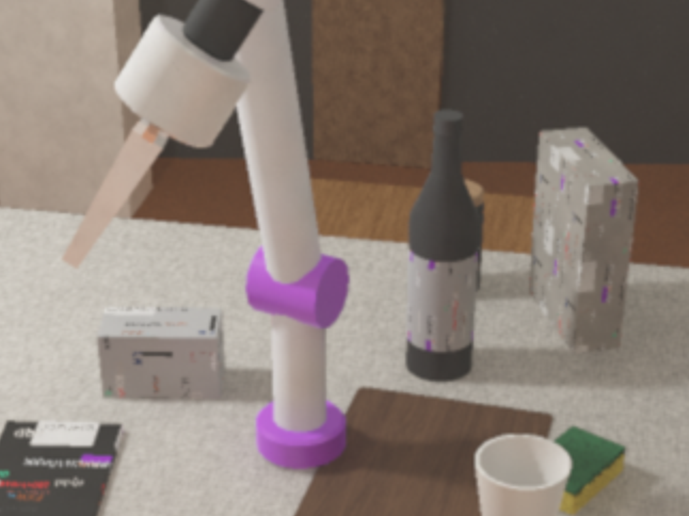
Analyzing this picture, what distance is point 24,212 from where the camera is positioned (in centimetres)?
206.1

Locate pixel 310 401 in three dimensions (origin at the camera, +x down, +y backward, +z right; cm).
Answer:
(14.4, -150.8, -3.4)

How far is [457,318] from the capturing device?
164.3 cm

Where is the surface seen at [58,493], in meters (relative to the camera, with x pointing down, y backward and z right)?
(0.229, -1.476, -0.278)

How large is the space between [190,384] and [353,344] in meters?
0.21

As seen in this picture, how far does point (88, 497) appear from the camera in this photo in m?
1.47

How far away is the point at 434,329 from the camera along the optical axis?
1647 mm

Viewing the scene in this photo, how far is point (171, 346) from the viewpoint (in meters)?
1.62

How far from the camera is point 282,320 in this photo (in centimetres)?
146.9

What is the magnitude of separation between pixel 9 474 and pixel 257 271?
323 millimetres

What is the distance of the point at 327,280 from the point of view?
1.44 m

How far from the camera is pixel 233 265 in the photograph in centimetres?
192.6

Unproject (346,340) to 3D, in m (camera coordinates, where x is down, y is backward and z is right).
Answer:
(0.095, -1.760, 0.002)

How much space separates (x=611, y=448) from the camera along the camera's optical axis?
150.1 centimetres
